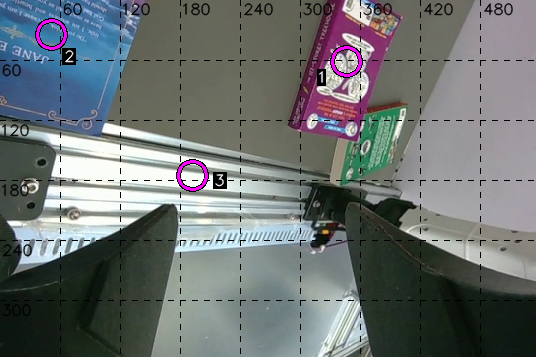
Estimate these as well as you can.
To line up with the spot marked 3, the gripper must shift left.
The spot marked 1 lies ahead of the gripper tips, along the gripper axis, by 35 cm.
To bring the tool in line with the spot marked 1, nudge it right.
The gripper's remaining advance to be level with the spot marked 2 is 14 cm.
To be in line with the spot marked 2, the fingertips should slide 15 cm left.
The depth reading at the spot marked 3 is 41 cm.
